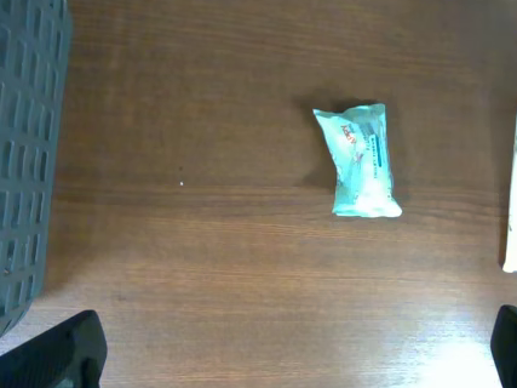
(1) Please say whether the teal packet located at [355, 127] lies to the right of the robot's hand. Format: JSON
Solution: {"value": true}
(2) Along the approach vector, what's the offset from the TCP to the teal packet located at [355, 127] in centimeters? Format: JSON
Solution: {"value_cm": 31.6}
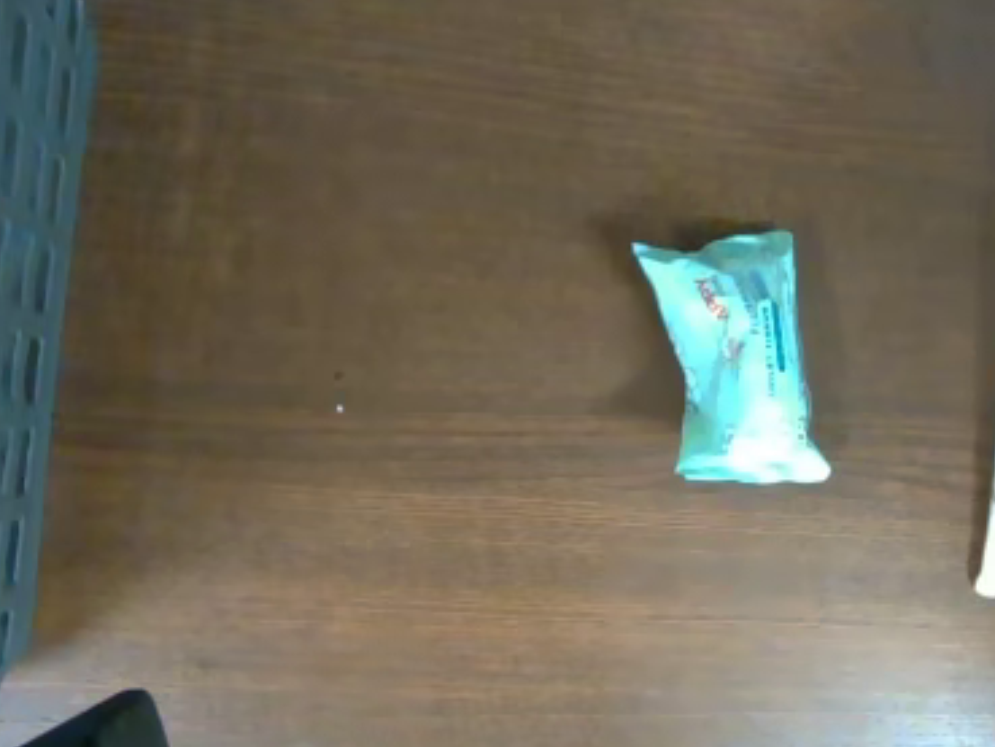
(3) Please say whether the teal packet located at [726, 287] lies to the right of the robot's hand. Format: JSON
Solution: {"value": true}
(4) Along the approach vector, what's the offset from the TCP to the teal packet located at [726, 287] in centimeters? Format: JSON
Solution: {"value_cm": 31.6}
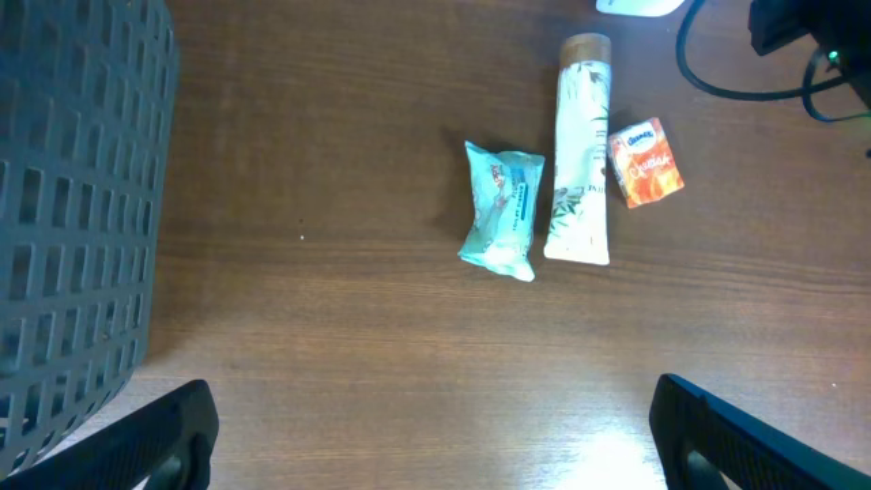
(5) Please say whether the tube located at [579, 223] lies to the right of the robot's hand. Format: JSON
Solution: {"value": true}
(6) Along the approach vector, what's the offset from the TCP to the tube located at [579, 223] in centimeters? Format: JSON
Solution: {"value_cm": 29.8}
